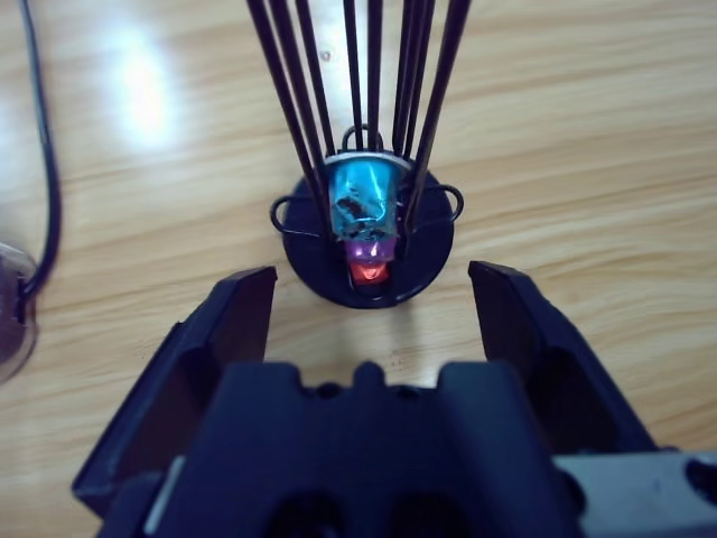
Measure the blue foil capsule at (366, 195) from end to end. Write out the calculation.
Actual size ≈ 3.0 cm
Edge pixels: (366, 157), (366, 240)
Size in the image = 240 − 157 = 83 px
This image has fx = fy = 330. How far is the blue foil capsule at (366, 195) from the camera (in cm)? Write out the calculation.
Depth = focal length × actual size ÷ size in the image = 330 × 3.0 ÷ 83 = 11.9 cm
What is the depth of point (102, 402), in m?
0.194
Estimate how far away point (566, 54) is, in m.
0.257
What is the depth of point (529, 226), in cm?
22.0
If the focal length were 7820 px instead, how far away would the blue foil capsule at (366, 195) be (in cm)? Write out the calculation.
Depth = focal length × actual size ÷ size in the image = 7820 × 3.0 ÷ 83 = 282.7 cm
